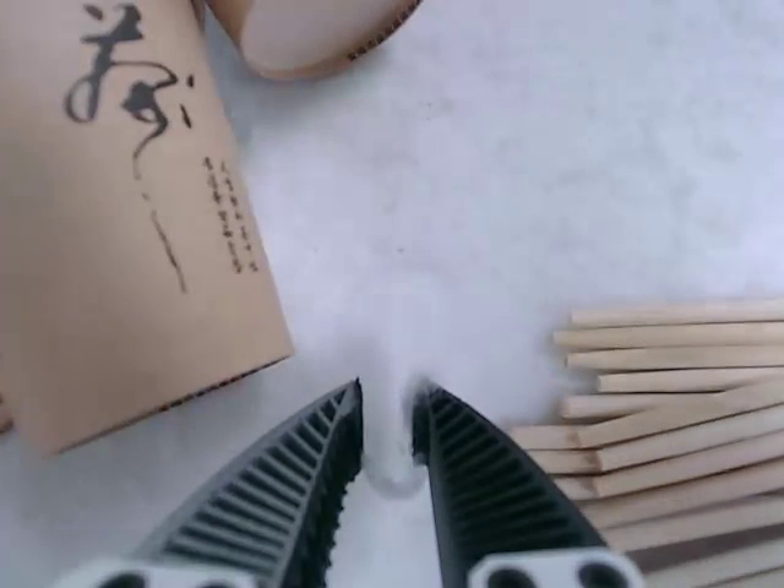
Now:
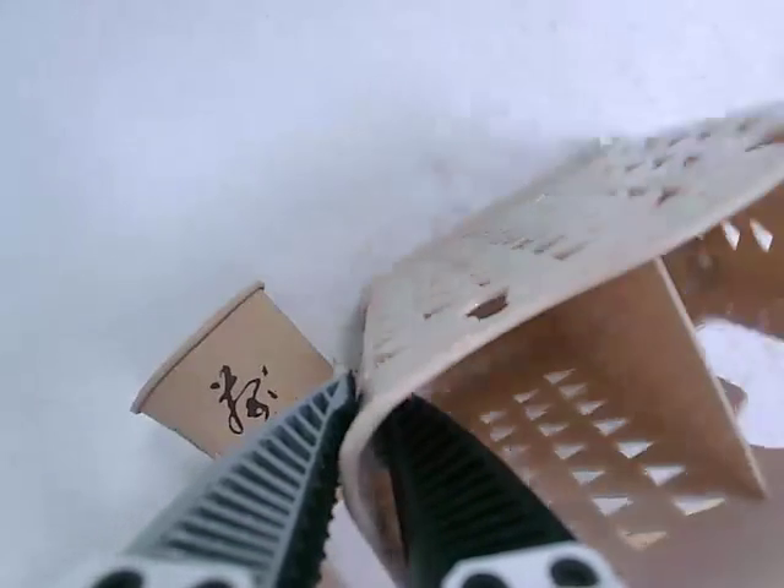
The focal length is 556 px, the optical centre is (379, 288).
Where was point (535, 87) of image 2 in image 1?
out of view
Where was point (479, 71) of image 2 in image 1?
out of view
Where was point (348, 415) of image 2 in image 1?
on the gripper
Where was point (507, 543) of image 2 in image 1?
on the gripper
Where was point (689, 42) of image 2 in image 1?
out of view
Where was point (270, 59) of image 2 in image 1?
out of view
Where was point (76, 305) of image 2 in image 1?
out of view
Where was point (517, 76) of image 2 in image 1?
out of view
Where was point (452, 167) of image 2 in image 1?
out of view
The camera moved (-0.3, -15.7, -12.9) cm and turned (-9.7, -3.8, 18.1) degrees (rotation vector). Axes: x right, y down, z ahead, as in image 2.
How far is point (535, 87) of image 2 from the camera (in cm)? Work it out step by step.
Same point in image 1: out of view, so can't triangulate
Depth ≈ 24.1 cm
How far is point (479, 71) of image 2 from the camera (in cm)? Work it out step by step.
Same point in image 1: out of view, so can't triangulate
Depth ≈ 24.2 cm
